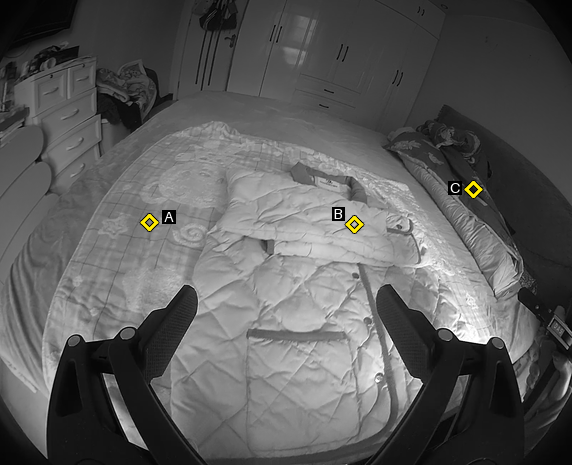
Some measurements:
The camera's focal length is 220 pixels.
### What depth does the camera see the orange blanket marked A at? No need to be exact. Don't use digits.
Three hundred seventy-two millimetres

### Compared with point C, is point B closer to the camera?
Yes

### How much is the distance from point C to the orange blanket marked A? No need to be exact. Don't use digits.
One thousand three hundred eighty millimetres

